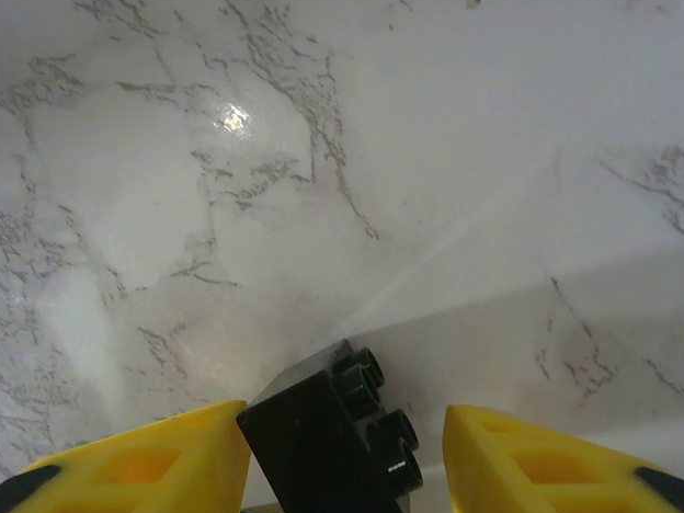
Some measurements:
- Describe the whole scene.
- A dark studded toy brick sits between two yellow gripper fingers at the bottom of the view. Behind it is a glossy white surface with grey marble-like veins, a bright light reflection and a soft shadow.
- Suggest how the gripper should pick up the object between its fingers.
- Close gently on its flat sides
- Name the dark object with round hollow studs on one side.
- A toy building brick
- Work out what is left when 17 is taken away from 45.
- Taking 17 away from 45 leaves 28.
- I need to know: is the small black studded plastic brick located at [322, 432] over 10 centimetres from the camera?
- no
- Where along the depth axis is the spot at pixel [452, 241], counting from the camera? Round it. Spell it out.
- ten centimetres
